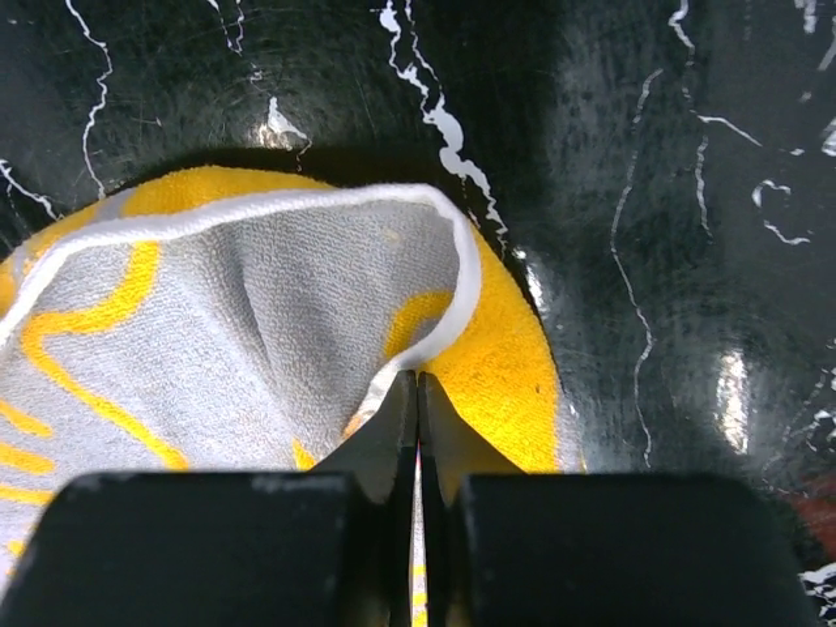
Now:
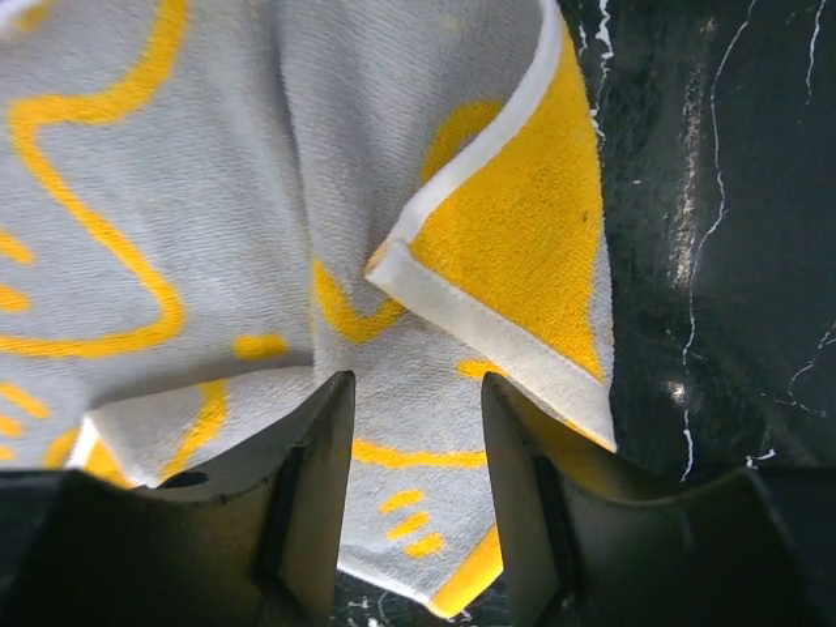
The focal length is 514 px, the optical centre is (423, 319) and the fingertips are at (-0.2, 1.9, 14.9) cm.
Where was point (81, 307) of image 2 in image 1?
[98, 467]
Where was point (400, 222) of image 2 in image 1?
[370, 395]
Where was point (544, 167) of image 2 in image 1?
[491, 353]
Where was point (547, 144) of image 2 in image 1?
[491, 336]
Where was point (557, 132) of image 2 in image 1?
[497, 327]
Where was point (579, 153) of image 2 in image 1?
[520, 344]
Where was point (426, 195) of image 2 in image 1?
[393, 369]
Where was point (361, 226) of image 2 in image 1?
[333, 406]
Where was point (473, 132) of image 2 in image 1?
[427, 316]
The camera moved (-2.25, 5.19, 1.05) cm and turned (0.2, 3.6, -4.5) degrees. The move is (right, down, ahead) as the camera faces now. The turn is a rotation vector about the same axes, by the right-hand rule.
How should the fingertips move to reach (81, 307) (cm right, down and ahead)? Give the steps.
In image 1: (98, 467)
Lens distortion: small
Corrected for the turn = (98, 467) rotated by (-0.2, -3.6, 4.5) degrees = (39, 447)
Parallax in y = 447 − 307 = 140 px
Pixels from centre = 447 − 319 = 128 px
Depth = (focal length × move down − pixels from centre × move ahead) ÷ parallax = (514 × 5.19 − 128 × 1.05) ÷ 140 = (2667.66 − 134.4) ÷ 140 = 2533.26 ÷ 140 = 18.1 cm
Right of the camera ≈ -12.2 cm
Down from the camera ≈ -0.4 cm
From the fingertips = (right, down, depth) − fingertips = (-12.2, -0.4, 18.1) − (-0.2, 1.9, 14.9) = (-12.0, -2.3, 3.2) cm
If I closed now, would that point be between the fingertips? no
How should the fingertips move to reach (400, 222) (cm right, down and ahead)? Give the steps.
In image 1: (370, 395)
Lens distortion: small
Corrected for the turn = (370, 395) rotated by (-0.2, -3.6, 4.5) degrees = (331, 392)
Parallax in y = 392 − 222 = 170 px
Pixels from centre = 392 − 319 = 73 px
Depth = (focal length × move down − pixels from centre × move ahead) ÷ parallax = (514 × 5.19 − 73 × 1.05) ÷ 170 = (2667.66 − 76.65) ÷ 170 = 2591.01 ÷ 170 = 15.2 cm
Right of the camera = (x − centre x) × depth ÷ focal length = (400 − 423) × 15.2 ÷ 514 = -0.7 cm
Down from the camera = (y − centre y) × depth ÷ focal length = (222 − 319) × 15.2 ÷ 514 = -2.9 cm
From the fingertips = (right, down, depth) − fingertips = (-0.7, -2.9, 15.2) − (-0.2, 1.9, 14.9) = (-0.5, -4.8, 0.3) cm
If I closed now, would that point be between the fingertips? no
